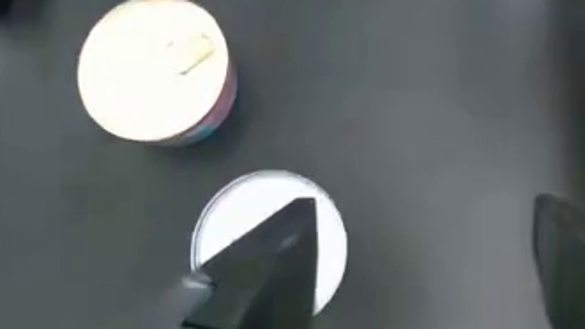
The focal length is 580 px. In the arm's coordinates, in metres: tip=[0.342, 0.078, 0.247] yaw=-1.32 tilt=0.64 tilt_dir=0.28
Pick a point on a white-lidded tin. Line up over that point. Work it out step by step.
White-lidded tin: pixel (156, 80)
Where the gripper would land: (395, 269)
Offset right in the image ≈ -0.136 m
Offset up in the image ≈ 0.102 m
Image right, in the arm's axes = (cos(yaw), sin(yaw)) = (cos(-1.32), sin(-1.32)) = (0.248, -0.969)
Image up, in the arm's axes = (-sin(yaw), cos(yaw)) = (0.969, 0.248)
Move = offset right × image right + offset up × image up = -0.136 × (0.248, -0.969) + 0.102 × (0.969, 0.248) = (0.065, 0.157) m
New position = tip + move = (0.342, 0.078) + (0.065, 0.157) = (0.407, 0.235) m
Length of the move = √(0.065² + 0.157²) = 0.170 m
Lined up already (within 0.02 m)? 0.170 ≥ 0.02, so no
